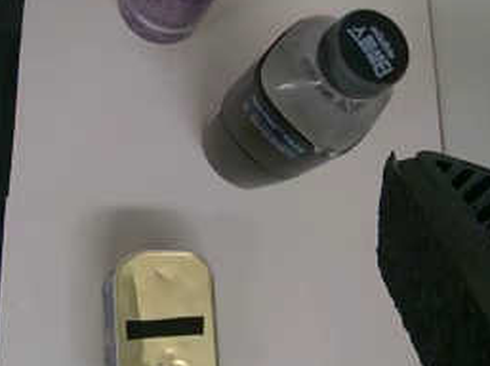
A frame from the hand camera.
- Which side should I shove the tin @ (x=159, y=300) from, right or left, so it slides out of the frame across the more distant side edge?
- Left.
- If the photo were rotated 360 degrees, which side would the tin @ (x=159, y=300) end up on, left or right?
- Left.
